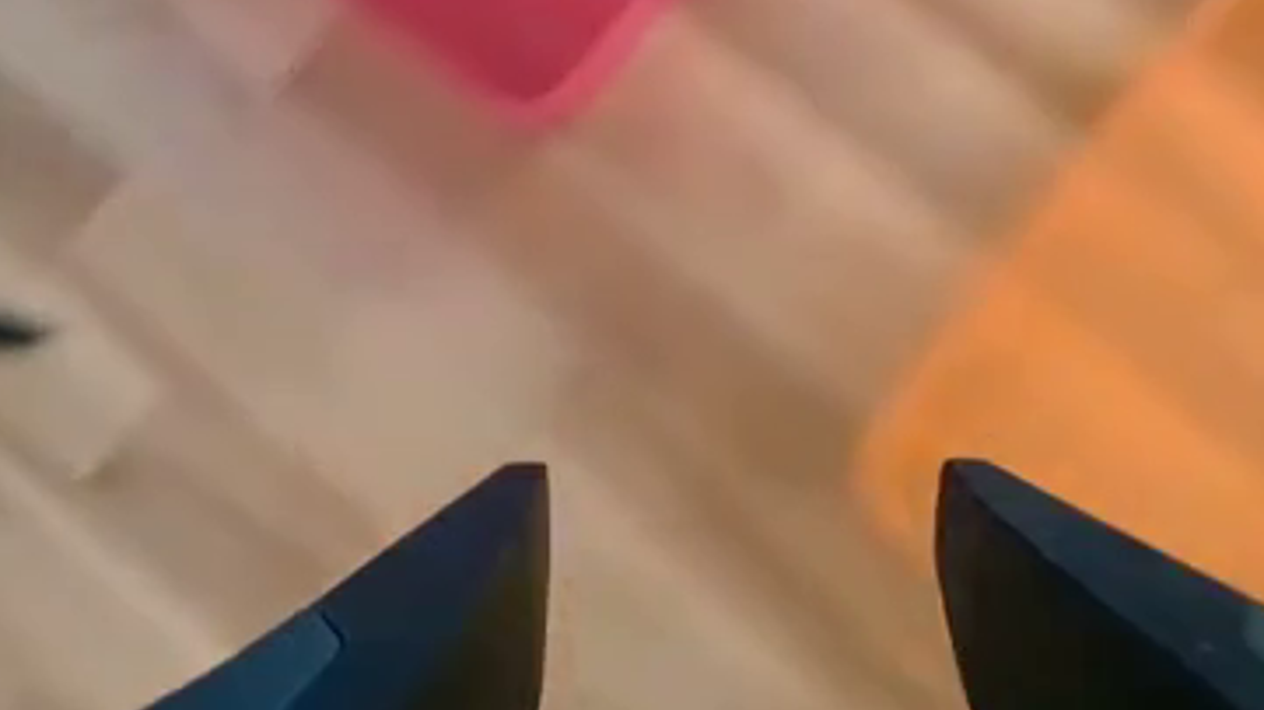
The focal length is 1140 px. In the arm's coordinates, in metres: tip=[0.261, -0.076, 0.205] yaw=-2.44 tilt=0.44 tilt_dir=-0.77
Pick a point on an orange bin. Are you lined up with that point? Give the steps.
Orange bin: at (1192, 348)
Spot straight below the gripper: (725, 435)
Offset right in the image ≈ 0.136 m
Offset up in the image ≈ 0.025 m
Image right, in the arm's axes = (cos(yaw), sin(yaw)) = (cos(-2.44), sin(-2.44)) = (-0.764, -0.645)
Image up, in the arm's axes = (-sin(yaw), cos(yaw)) = (0.645, -0.764)
Move = offset right × image right + offset up × image up = 0.136 × (-0.764, -0.645) + 0.025 × (0.645, -0.764) = (-0.088, -0.107) m
New position = tip + move = (0.261, -0.076) + (-0.088, -0.107) = (0.173, -0.183) m
Distance to move = √((-0.088)² + (-0.107)²) = 0.139 m
Lined up (within 0.02 m)? 0.139 ≥ 0.02, so no
